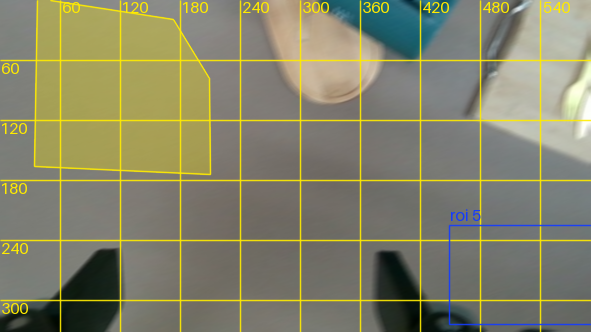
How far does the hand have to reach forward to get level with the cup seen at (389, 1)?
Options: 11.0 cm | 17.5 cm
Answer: 17.5 cm
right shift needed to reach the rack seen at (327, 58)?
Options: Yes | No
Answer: Yes
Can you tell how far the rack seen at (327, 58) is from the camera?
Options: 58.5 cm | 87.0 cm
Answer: 58.5 cm
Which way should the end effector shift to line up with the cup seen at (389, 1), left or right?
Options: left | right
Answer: right
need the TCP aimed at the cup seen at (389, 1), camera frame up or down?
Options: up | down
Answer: up
